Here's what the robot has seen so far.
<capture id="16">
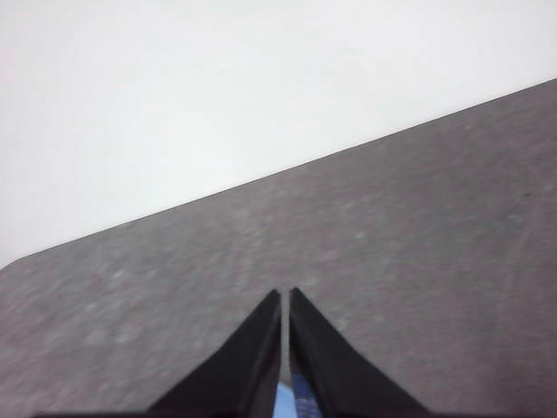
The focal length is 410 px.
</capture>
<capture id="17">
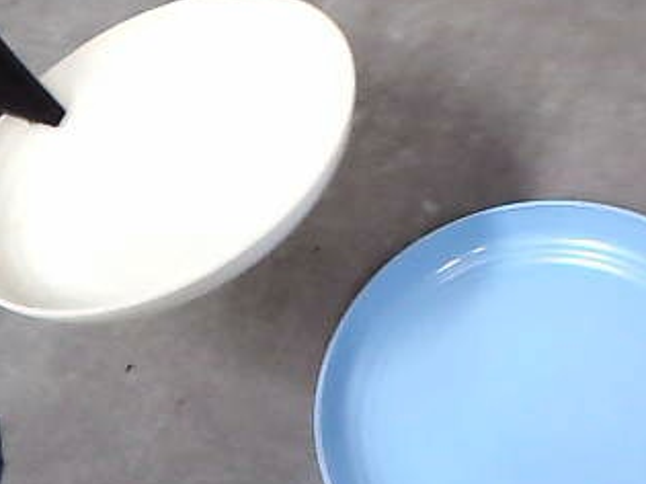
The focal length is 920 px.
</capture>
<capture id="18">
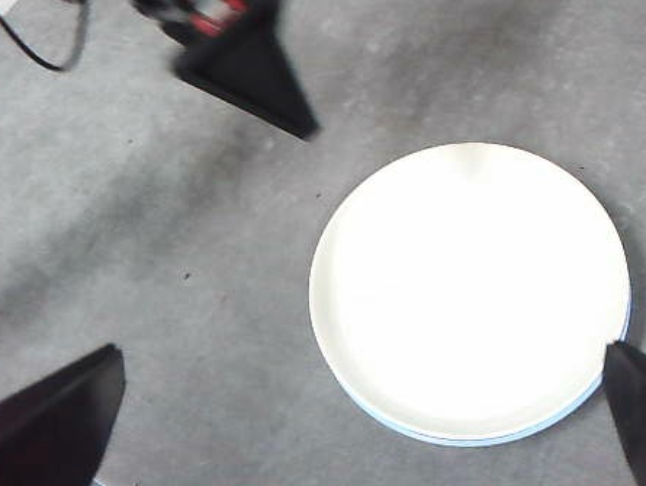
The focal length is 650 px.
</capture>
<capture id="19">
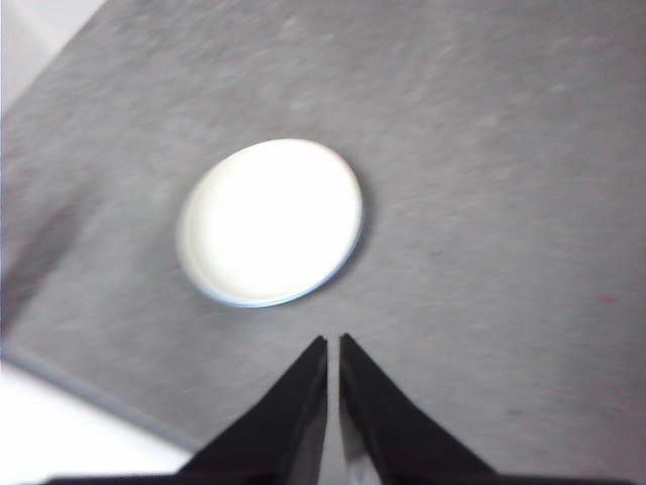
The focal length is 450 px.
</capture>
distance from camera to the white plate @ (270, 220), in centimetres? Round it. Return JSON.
{"answer_cm": 53}
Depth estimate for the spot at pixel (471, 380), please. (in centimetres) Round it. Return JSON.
{"answer_cm": 41}
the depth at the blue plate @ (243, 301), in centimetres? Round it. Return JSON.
{"answer_cm": 47}
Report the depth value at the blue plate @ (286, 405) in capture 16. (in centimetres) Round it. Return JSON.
{"answer_cm": 33}
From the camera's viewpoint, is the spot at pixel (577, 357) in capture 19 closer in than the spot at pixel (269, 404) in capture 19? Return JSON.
{"answer": false}
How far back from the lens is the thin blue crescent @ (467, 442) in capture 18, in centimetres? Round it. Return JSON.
{"answer_cm": 38}
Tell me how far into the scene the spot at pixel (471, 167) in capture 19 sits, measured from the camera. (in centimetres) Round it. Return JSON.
{"answer_cm": 51}
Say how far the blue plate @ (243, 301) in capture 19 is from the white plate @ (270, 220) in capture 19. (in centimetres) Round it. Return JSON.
{"answer_cm": 11}
